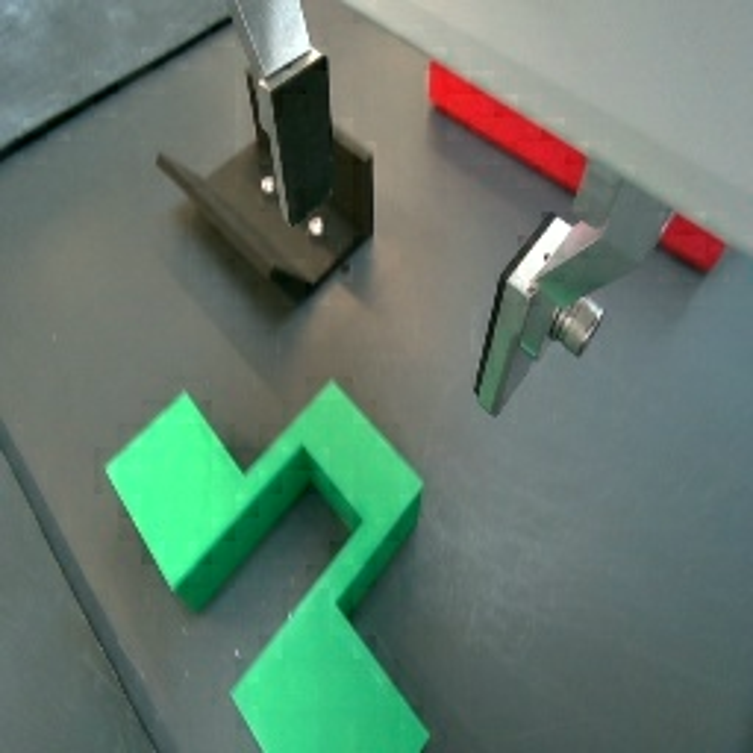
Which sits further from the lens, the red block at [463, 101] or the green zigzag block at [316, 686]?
The red block.
